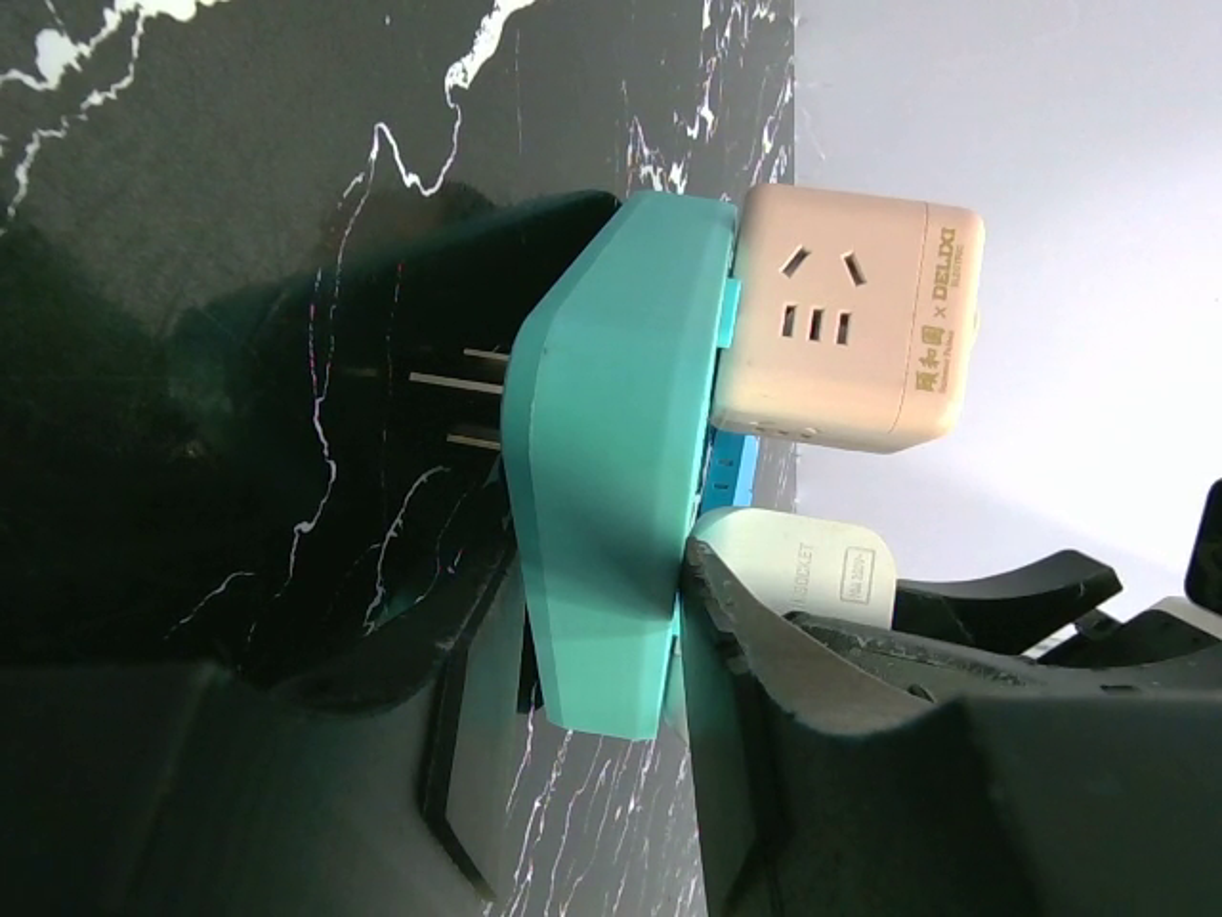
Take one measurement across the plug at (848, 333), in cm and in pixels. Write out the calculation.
Real span ≈ 6.0 cm
Endpoints: (831, 445), (870, 198)
Span in pixels = √((870 − 831)² + (445 − 198)²) = 250 px
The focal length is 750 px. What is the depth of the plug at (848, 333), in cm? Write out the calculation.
Distance = focal length × real span / span in pixels = 750 × 6.0 / 250 = 18.0 cm
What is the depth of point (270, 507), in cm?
10.3
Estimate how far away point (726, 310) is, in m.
0.163
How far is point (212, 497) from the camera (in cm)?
9.3
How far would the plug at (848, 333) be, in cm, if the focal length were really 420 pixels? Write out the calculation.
Distance = focal length × real span / span in pixels = 420 × 6.0 / 250 = 10.1 cm
